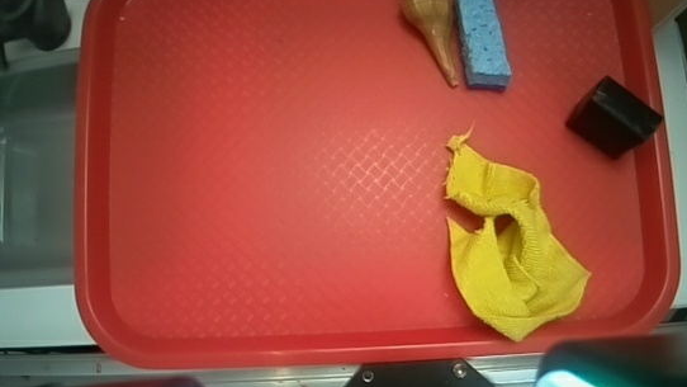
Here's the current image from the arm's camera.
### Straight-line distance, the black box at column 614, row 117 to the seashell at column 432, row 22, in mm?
138 millimeters

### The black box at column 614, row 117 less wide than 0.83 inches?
No

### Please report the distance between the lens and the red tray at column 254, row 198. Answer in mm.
289 millimeters

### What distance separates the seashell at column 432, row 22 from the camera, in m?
0.286 meters

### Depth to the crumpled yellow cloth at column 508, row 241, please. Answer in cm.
26.6 centimeters

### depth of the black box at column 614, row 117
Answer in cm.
26.2 centimeters

